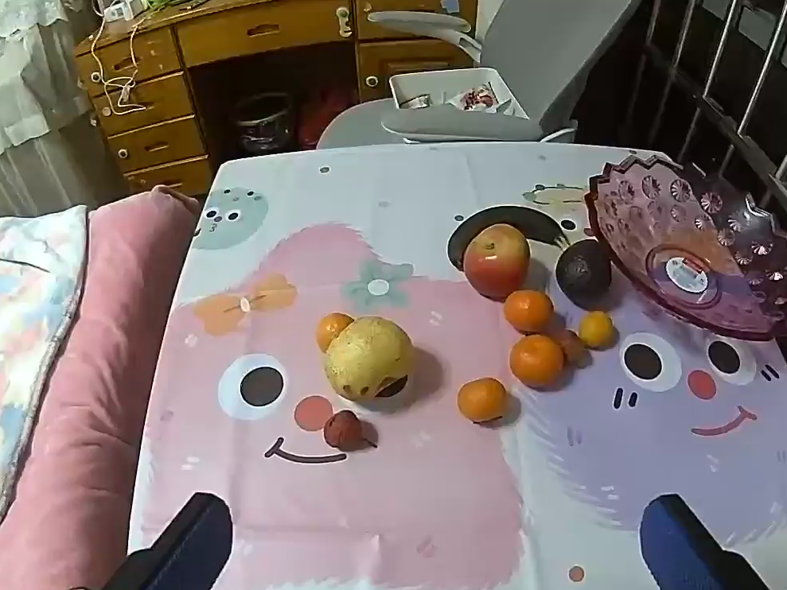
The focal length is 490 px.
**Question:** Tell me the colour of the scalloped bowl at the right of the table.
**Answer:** The bowl is a see-through pink.

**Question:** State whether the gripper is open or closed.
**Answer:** The gripper is open.

**Question:** open gripper how much for the yellow pear at (x=368, y=356)?
**Answer:** 0.070m

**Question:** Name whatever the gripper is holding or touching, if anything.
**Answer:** nothing

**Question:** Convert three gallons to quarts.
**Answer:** 12 quarts

**Question:** Which is closer to the camera if you compare the yellow pear at (x=368, y=356) and the grey office chair at (x=513, y=59)?
**Answer:** the yellow pear

